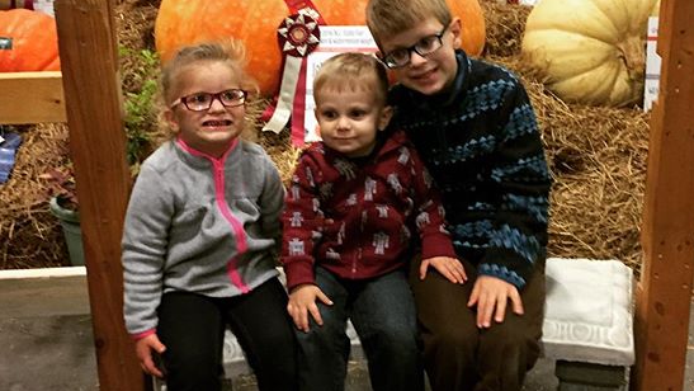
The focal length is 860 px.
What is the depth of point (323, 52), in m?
2.463
